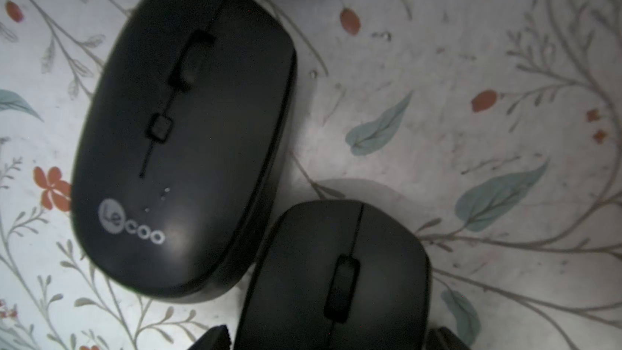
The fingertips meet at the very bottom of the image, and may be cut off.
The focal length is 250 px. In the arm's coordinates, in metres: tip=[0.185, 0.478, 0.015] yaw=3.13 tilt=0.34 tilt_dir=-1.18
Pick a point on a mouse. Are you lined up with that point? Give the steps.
Mouse: pixel (328, 346)
Spot straight below the gripper: (332, 340)
Offset right in the image ≈ 0.002 m
Offset up in the image ≈ 0.013 m, after correcting for the viewing angle (in raw pixels, the point is below the landing spot)
Image right, in the arm's axes = (cos(yaw), sin(yaw)) = (cos(3.13), sin(3.13)) = (-1.000, 0.012)
Image up, in the arm's axes = (-sin(yaw), cos(yaw)) = (-0.012, -1.000)
Move = offset right × image right + offset up × image up = 0.002 × (-1.000, 0.012) + 0.013 × (-0.012, -1.000) = (-0.002, -0.013) m
Target = tip + move = (0.185, 0.478) + (-0.002, -0.013) = (0.183, 0.465) m
Length of the move = √((-0.002)² + (-0.013)²) = 0.013 m
Lined up (within 0.02 m)? 0.013 < 0.02, so yes
